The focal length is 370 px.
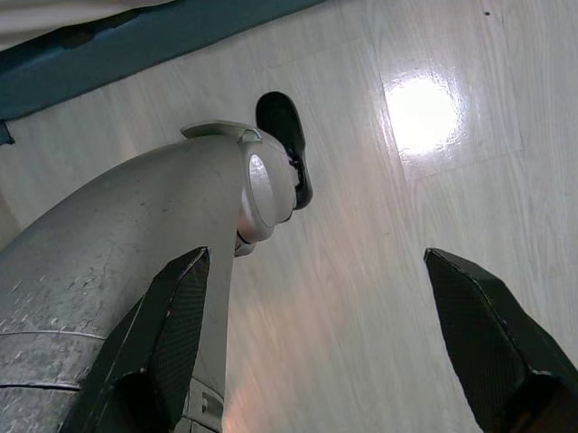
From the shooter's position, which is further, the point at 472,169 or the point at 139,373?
the point at 472,169

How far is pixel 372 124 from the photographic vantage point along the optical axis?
0.600 m

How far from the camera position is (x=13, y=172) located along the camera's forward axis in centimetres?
67.9

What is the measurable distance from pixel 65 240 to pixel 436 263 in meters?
0.116

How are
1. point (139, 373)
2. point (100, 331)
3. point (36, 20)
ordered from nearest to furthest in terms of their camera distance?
point (139, 373)
point (100, 331)
point (36, 20)

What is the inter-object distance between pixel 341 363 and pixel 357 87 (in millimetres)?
517

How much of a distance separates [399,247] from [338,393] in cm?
33.3

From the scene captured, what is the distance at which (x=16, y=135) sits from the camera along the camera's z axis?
658 mm

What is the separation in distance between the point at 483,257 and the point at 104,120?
2.324ft

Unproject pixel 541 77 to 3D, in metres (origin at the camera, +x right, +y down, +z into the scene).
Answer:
(0.391, -0.211, 0.567)

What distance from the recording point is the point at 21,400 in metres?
0.078

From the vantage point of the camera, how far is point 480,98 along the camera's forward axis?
580mm

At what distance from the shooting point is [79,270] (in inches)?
4.28

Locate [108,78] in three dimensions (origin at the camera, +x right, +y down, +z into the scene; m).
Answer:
(-0.284, -0.211, 0.570)

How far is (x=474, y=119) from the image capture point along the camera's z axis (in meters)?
0.589

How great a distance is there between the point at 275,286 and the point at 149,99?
397 mm

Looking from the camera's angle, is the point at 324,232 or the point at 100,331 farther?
the point at 324,232

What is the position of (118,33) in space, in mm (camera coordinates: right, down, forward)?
(-186, -194, 396)

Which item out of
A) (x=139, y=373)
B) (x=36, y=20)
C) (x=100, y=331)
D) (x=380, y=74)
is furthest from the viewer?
(x=380, y=74)

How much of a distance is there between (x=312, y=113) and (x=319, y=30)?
12.6cm

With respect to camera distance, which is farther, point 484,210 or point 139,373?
point 484,210

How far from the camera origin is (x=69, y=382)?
0.266 feet

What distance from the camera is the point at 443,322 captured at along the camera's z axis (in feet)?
0.332
